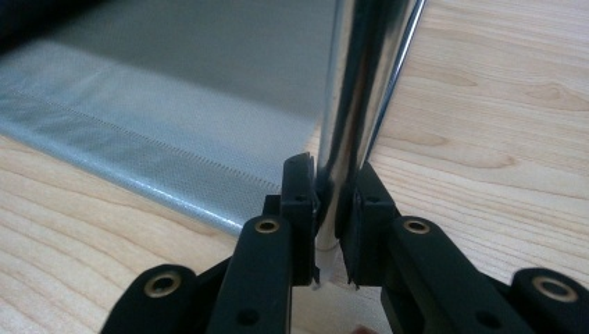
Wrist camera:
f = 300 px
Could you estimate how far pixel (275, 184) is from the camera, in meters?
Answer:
Around 0.138 meters.
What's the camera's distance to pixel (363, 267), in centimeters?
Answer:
Around 7.8 centimeters.
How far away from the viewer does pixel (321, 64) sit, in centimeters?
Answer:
Around 19.8 centimeters.
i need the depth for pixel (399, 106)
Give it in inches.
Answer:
Around 7.1 inches.
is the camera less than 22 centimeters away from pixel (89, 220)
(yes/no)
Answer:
Yes.
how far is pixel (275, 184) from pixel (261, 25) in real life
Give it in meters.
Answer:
Around 0.146 meters.
